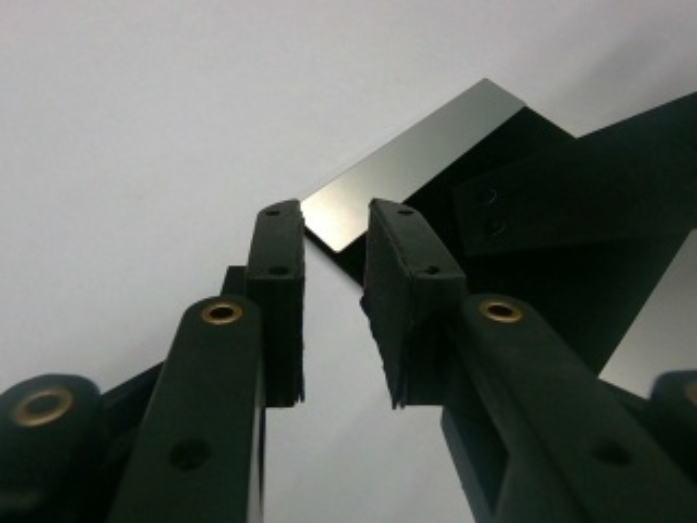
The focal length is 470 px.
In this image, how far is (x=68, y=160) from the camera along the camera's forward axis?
7.57 inches

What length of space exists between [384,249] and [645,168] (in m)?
0.115

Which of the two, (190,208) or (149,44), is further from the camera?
(149,44)

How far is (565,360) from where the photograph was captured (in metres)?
0.069

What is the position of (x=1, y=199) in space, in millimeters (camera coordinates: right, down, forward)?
(-138, -25, 175)

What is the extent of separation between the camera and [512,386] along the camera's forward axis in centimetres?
6.4

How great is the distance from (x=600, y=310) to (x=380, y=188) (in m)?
0.105

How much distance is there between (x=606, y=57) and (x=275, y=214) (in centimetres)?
31.5

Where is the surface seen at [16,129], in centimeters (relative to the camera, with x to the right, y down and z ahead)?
(-14.7, -5.9, 19.6)

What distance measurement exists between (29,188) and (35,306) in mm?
56

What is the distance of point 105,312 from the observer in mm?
160

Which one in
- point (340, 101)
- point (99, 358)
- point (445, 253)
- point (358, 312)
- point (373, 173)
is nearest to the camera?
point (445, 253)

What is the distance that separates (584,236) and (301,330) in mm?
136

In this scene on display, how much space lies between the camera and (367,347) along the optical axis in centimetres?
17.4

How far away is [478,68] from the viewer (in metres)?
0.293

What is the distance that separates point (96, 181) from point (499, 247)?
0.560 feet

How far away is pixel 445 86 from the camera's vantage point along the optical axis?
276 mm

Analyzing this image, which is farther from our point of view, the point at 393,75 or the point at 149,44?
the point at 393,75

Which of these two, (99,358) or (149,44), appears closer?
(99,358)

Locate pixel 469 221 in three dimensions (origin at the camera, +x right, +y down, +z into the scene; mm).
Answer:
(52, -18, 212)

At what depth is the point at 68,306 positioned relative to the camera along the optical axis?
158 millimetres

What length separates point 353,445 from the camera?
154 mm

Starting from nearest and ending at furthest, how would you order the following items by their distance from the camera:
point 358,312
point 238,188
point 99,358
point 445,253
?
point 445,253 → point 99,358 → point 358,312 → point 238,188
